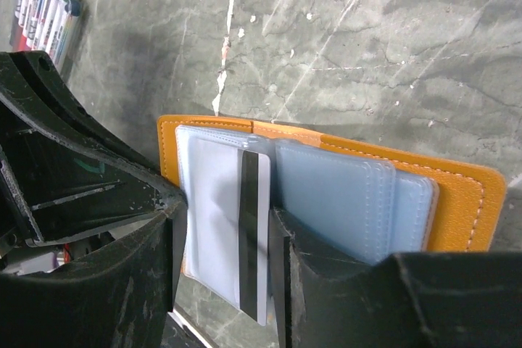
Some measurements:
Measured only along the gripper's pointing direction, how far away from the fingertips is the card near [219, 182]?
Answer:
15 mm.
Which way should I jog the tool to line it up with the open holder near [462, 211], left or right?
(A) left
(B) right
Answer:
(B) right
